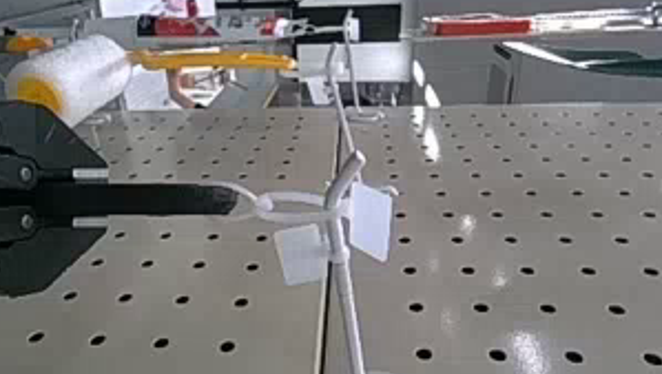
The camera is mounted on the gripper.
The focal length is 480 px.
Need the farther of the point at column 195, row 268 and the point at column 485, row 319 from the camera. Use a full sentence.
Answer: In this photo, of the point at column 195, row 268 and the point at column 485, row 319, the more distant one is the point at column 195, row 268.
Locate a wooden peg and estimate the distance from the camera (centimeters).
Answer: I can't answer that: there isn't a wooden peg in the photo.
